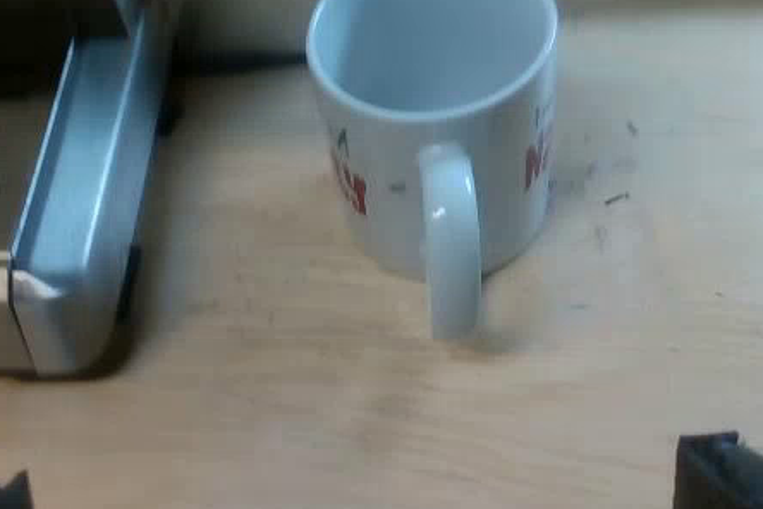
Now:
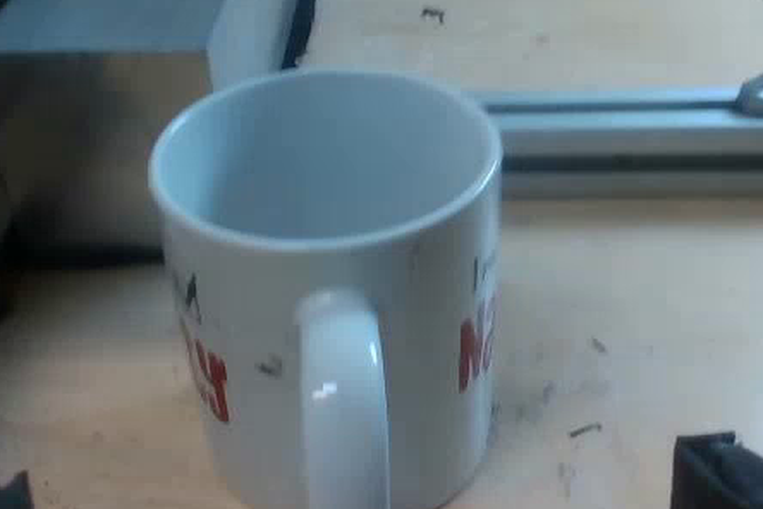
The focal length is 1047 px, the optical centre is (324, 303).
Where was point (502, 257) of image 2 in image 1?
[561, 50]
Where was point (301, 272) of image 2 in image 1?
[420, 133]
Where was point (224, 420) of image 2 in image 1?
[362, 213]
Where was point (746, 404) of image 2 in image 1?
[744, 178]
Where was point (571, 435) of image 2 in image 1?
[606, 203]
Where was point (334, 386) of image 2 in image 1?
[444, 210]
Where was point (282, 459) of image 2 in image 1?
[403, 239]
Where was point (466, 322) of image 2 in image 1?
[530, 148]
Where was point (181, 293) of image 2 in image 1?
[334, 136]
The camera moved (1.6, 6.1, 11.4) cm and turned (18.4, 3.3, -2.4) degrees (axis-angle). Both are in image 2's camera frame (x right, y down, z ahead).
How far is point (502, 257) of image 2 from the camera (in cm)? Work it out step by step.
In image 1: (561, 50)
Lens distortion: small
Without the rotation = (561, 50) rotated by (-18.4, -3.3, 2.4) degrees = (496, 401)
Disparity in y = 401 - 257 = 144 px
Pixels from centre = 401 - 303 = 98 px
Depth = (focal length * move down - pixels from centre * move ahead) / disparity = (1047 * 6.1 - 98 * 11.4) / 144 = (6386.7 - 1117.2) / 144 = 5269.5 / 144 = 36.6 cm
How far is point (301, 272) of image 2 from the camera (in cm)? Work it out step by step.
In image 1: (420, 133)
Lens distortion: small
Without the rotation = (420, 133) rotated by (-18.4, -3.3, 2.4) degrees = (359, 475)
Disparity in y = 475 - 272 = 203 px
Pixels from centre = 475 - 303 = 172 px
Depth = (focal length * move down - pixels from centre * move ahead) / disparity = (1047 * 6.1 - 172 * 11.4) / 203 = (6386.7 - 1960.8) / 203 = 4425.9 / 203 = 21.8 cm
